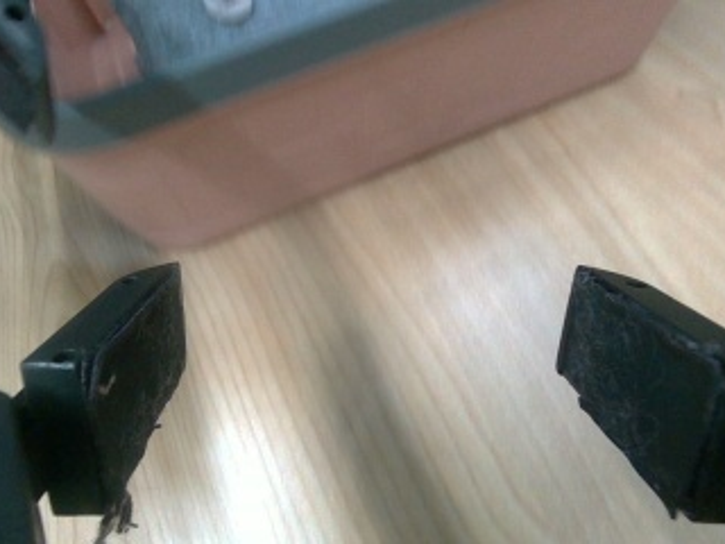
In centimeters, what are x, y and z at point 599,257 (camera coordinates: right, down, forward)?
(8.8, -0.6, 19.2)

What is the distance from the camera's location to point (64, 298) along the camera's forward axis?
19.4 cm

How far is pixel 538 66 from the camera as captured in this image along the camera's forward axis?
0.194 m

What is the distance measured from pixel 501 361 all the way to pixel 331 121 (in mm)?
102

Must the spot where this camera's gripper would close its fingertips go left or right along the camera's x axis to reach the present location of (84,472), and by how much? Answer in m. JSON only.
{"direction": "left", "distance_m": 0.037}

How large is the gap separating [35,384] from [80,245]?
0.557ft

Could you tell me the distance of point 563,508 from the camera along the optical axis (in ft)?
0.505

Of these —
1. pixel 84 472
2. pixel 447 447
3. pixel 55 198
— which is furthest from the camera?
pixel 55 198

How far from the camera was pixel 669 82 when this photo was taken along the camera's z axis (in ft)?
0.753

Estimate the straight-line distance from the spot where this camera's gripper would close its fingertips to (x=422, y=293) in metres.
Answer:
0.079

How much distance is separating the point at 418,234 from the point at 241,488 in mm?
114

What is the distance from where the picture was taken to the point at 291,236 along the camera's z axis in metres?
0.203

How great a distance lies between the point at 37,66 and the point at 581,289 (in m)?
0.101

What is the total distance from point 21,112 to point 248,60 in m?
0.059

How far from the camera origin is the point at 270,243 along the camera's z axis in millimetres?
202

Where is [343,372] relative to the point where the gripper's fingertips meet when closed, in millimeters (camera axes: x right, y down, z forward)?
(-7, 27, 63)

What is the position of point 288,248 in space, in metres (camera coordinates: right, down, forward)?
(-0.030, -0.010, 0.200)

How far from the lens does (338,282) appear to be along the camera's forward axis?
0.630ft

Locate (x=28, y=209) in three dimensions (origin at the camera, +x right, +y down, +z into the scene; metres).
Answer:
(-0.155, -0.029, 0.214)

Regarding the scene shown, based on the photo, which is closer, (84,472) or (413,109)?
(84,472)

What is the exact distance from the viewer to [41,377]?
0.191ft

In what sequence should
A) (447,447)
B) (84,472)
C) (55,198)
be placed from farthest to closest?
(55,198) > (447,447) > (84,472)

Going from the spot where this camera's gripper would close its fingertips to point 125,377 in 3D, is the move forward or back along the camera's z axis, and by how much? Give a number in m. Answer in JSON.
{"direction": "back", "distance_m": 0.043}

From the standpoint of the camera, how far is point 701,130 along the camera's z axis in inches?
8.52

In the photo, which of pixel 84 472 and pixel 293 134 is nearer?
pixel 84 472

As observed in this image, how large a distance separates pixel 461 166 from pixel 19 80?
169mm

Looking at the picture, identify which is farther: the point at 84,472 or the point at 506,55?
the point at 506,55
